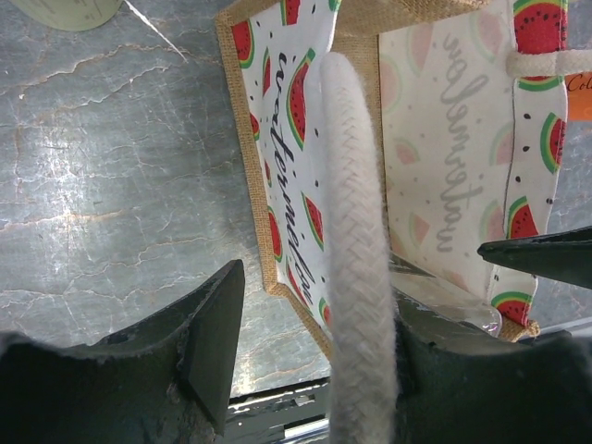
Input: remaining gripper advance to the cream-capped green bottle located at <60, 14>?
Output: About 0.154 m
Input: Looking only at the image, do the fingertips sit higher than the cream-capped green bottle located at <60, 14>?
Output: No
